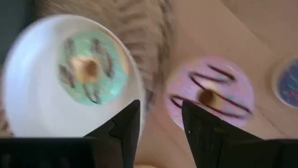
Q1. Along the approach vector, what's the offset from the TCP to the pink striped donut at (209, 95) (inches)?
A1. Approx. 2.2 inches.

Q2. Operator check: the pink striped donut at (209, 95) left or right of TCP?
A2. Right.

